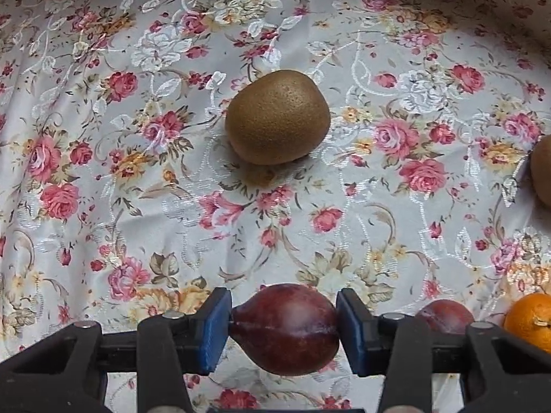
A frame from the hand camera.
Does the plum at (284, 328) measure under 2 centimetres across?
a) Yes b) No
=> b) No
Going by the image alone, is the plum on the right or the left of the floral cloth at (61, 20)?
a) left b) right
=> b) right
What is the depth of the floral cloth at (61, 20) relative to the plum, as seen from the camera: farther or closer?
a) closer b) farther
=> b) farther
